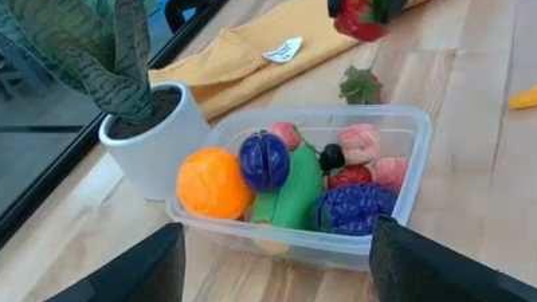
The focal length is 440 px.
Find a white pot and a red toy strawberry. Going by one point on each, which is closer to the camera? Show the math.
White pot: pixel (152, 133), depth ≈ 37.0 cm
Red toy strawberry: pixel (360, 14), depth ≈ 22.9 cm
Depths: 22.9 < 37.0
Closer to the camera: red toy strawberry
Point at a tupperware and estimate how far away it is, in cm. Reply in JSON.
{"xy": [400, 133], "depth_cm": 30.2}
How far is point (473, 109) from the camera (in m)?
0.346
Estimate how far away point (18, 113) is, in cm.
346.7
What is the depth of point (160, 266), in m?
0.083
